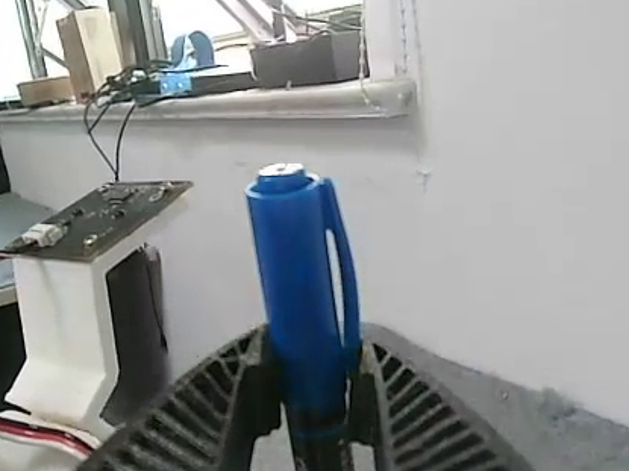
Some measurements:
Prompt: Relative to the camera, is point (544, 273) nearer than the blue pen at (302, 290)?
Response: no

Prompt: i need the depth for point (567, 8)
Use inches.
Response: 19.2 in

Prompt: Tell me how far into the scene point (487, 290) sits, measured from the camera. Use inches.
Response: 25.0 in

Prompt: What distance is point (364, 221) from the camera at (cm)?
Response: 76.0 cm

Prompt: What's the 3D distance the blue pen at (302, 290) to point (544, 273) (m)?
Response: 0.502 m

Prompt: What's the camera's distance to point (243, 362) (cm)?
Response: 11.3 cm

